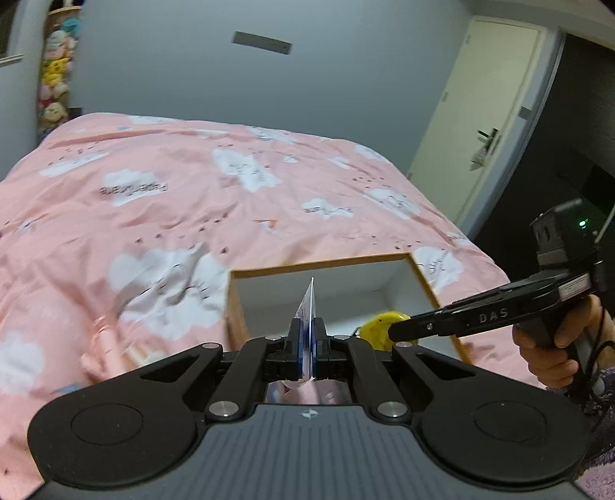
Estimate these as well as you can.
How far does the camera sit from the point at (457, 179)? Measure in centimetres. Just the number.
210.9
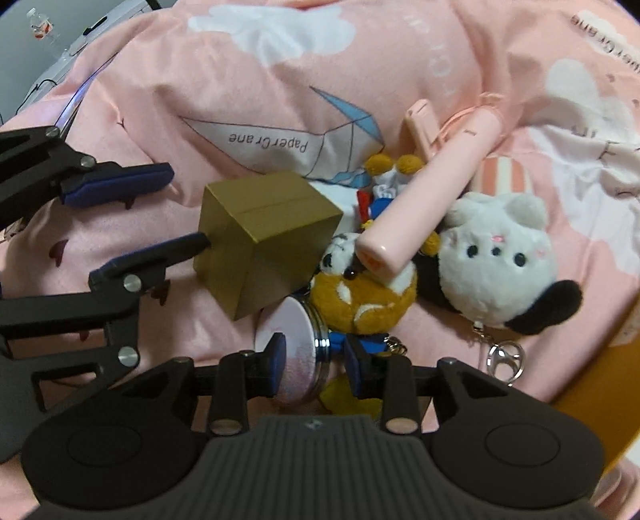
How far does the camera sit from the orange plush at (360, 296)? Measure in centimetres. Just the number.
15.8
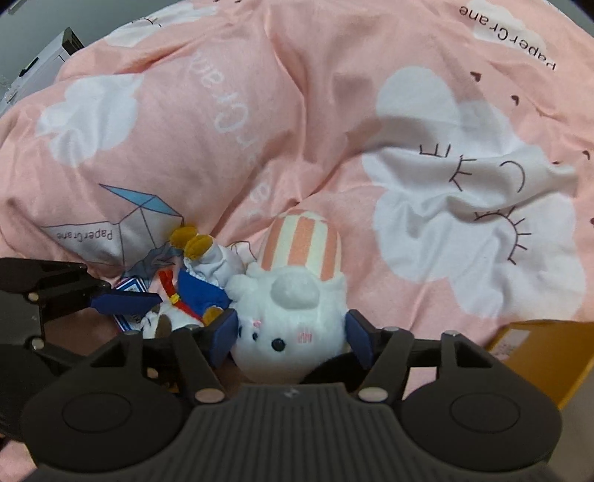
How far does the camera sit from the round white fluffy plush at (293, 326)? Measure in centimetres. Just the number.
11.9
